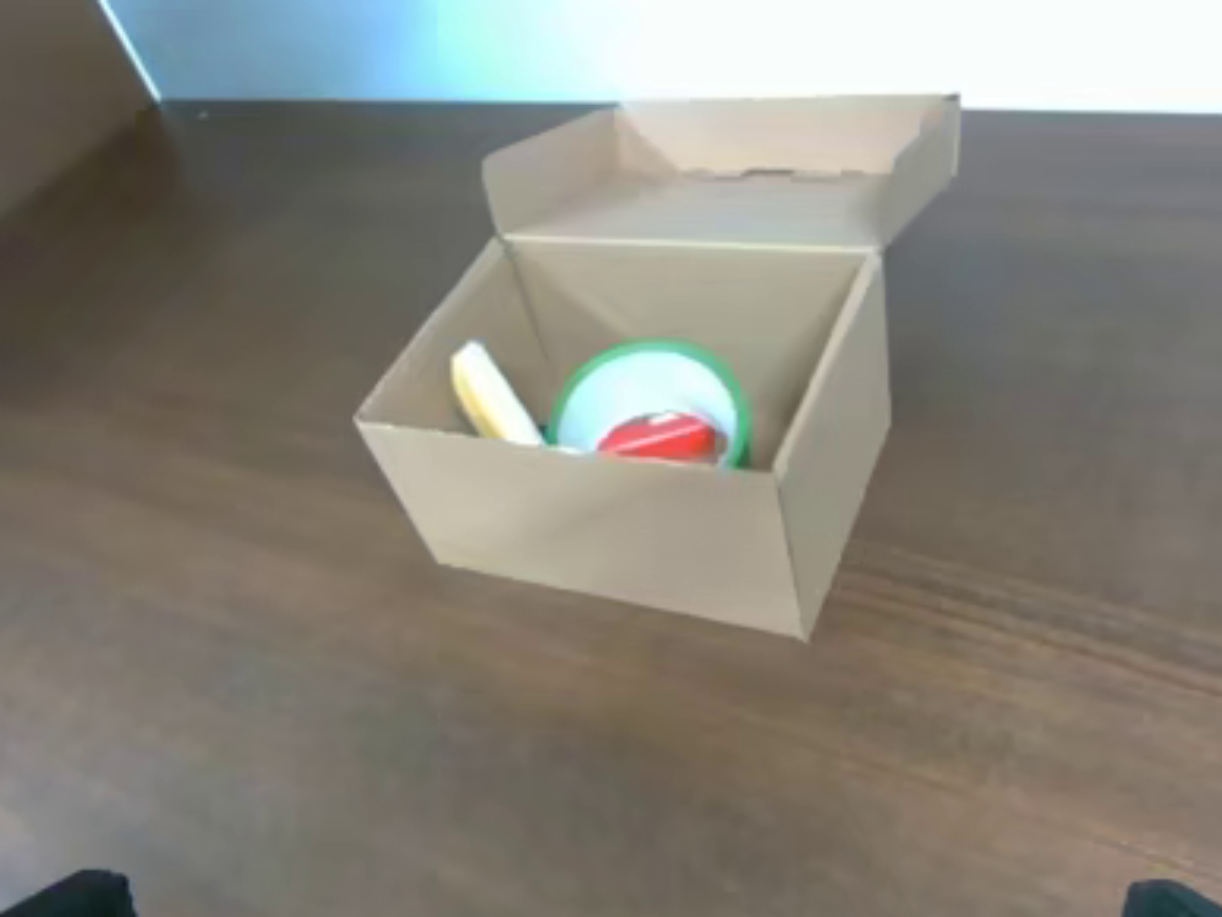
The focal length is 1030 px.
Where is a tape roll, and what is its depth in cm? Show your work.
Position in the image: (656, 376)
Opposite edges: (565, 389), (747, 408)
Size in pixels = sqrt((747 - 565)**2 + (408 - 389)**2) = 183 px
Real size ~ 8.3 cm
Distance from the camera = focal length * real size / size in pixels = 1030 * 8.3 / 183 = 46.7 cm
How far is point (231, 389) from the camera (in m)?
0.661
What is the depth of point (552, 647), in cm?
45.9
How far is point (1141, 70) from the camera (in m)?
0.615
